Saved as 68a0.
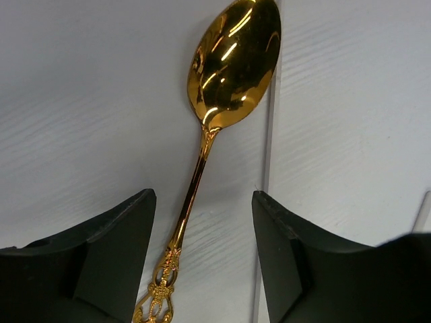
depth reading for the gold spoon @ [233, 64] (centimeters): 13
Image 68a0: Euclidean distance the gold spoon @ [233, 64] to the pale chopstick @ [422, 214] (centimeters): 19
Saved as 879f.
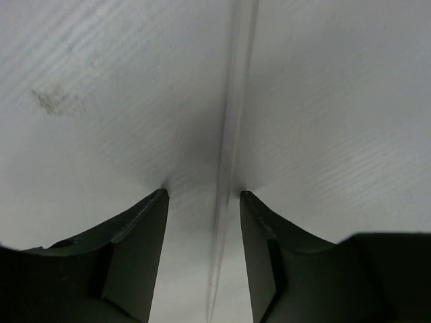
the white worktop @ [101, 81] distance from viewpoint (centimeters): 12
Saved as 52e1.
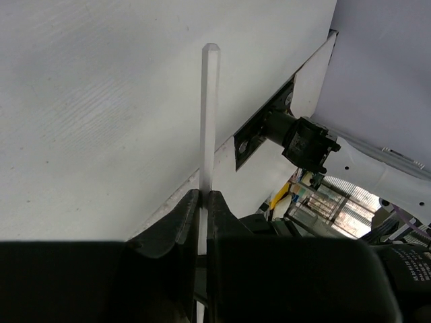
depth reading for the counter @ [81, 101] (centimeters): 22
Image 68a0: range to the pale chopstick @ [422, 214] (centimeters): 20
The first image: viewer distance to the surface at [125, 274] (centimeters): 10
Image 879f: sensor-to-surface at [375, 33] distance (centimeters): 11
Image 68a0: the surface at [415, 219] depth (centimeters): 20
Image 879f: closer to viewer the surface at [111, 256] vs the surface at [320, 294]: surface at [320, 294]
